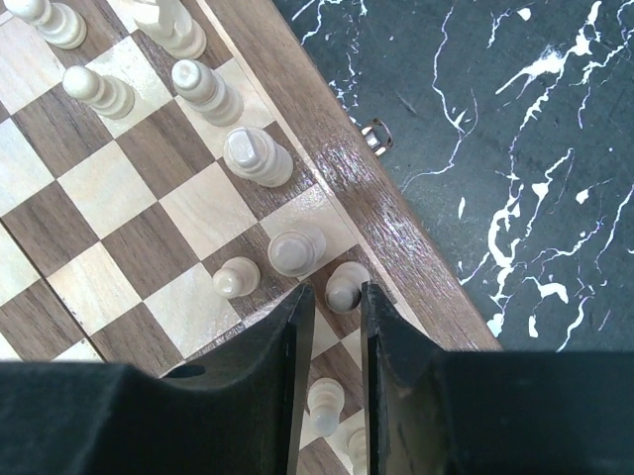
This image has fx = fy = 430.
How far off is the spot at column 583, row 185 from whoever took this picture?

19.5 centimetres.

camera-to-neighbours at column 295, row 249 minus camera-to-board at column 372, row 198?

-4.6 centimetres.

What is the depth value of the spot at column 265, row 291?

18.4 centimetres.

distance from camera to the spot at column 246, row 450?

6.4 centimetres.

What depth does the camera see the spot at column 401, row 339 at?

9.1 centimetres.

